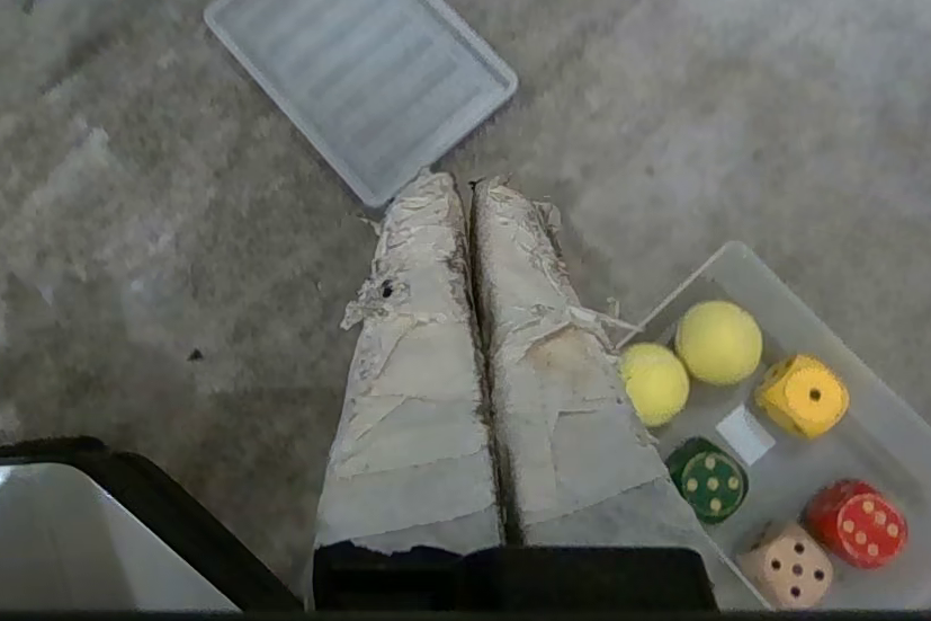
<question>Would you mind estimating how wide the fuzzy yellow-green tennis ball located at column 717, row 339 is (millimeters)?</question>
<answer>My estimate is 63 millimeters.</answer>
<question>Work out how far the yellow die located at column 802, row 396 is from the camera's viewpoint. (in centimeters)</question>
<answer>Somewhere near 54.8 centimeters.</answer>
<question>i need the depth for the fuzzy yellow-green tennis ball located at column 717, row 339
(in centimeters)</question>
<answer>About 55.7 centimeters from the camera.</answer>
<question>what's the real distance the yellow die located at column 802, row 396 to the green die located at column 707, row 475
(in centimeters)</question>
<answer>That's roughly 9.5 centimeters.</answer>
